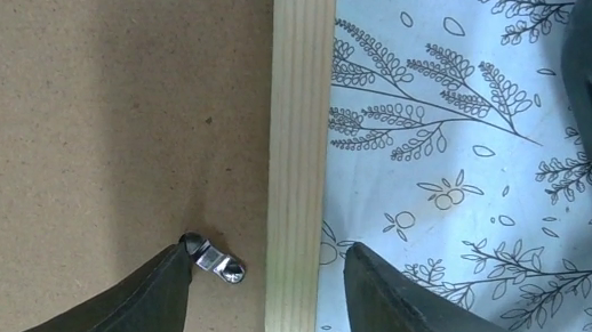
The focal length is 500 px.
Q1. What's the straight-line gap from fingertip to the small metal clip in millimetres?
A1. ~17 millimetres

